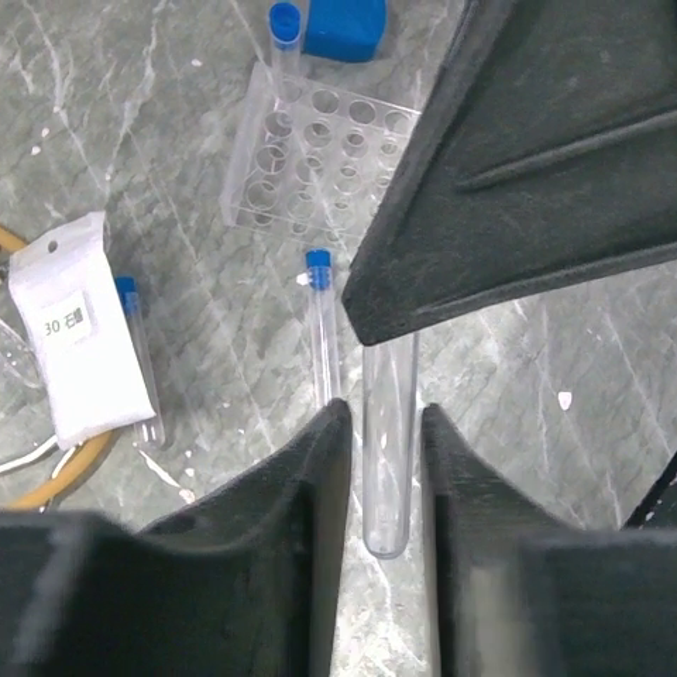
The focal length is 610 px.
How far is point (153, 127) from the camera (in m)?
0.315
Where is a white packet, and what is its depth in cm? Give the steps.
Position in the image: (62, 281)
Endpoints: (51, 230), (102, 431)
Size in pixels = √((102 − 51)² + (431 − 230)²) = 207 px
Physical size ≈ 9.5 cm
Depth = focal length × physical size ÷ size in pixels = 610 × 9.5 ÷ 207 = 28.0 cm
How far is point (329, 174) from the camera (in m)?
0.332
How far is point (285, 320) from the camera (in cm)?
31.6
